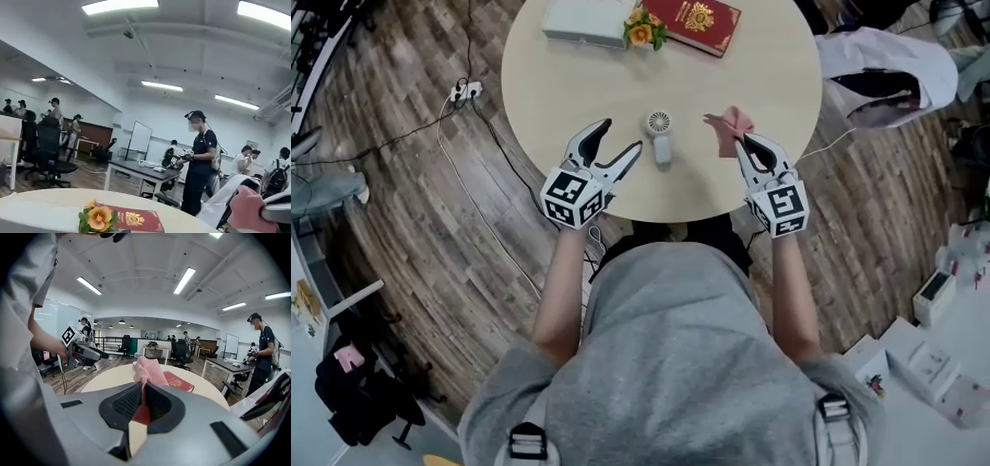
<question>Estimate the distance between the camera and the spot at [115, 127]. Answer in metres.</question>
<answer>5.90</answer>
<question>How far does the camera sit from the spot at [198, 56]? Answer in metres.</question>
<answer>3.48</answer>
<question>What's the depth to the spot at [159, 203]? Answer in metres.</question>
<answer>0.76</answer>
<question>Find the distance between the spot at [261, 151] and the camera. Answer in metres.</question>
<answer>3.85</answer>
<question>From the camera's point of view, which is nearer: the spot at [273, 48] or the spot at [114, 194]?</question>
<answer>spot at [114, 194]</answer>
